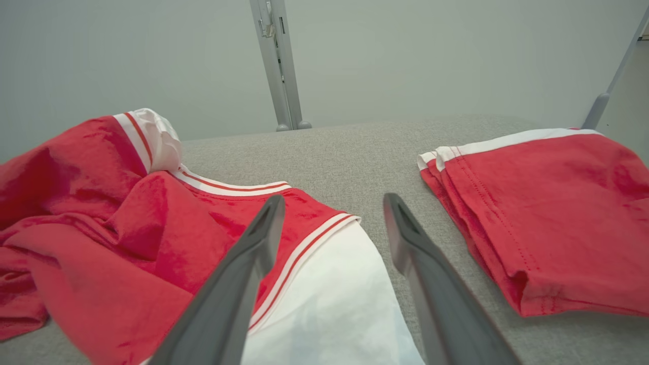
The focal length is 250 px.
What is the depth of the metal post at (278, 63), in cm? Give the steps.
True span ≈ 6.7 cm
Edges: (264, 67), (293, 61)
Span in the image = √((293 - 264)² + (67 - 61)²) = 30 px
Distance from the camera = focal length · true span / span in the image = 250 · 6.7 / 30 = 55.8 cm
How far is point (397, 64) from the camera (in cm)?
57.4
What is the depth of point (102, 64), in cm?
54.8
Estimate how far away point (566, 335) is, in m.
0.14
